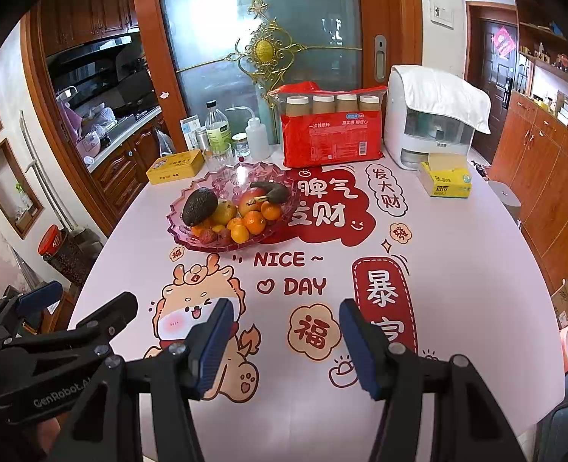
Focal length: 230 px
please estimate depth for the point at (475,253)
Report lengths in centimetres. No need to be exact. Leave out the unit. 37
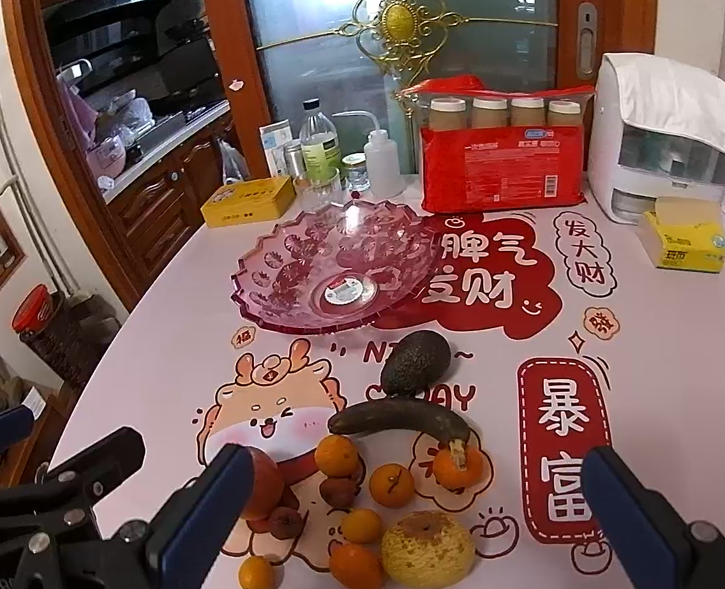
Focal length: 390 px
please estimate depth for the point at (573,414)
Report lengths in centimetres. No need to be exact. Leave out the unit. 34
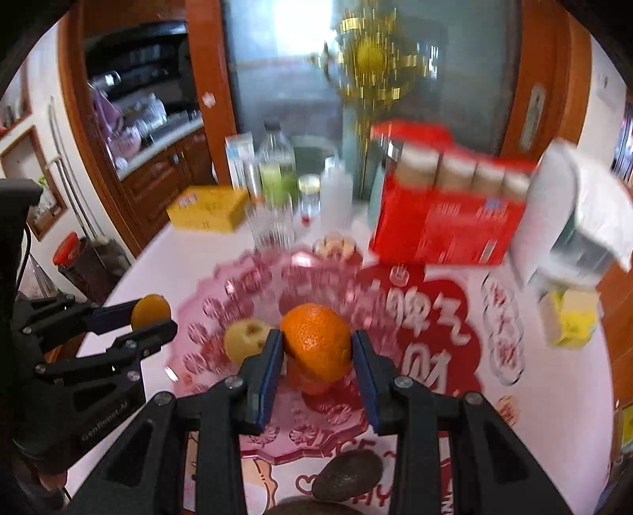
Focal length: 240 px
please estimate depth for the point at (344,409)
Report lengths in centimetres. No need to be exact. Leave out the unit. 22
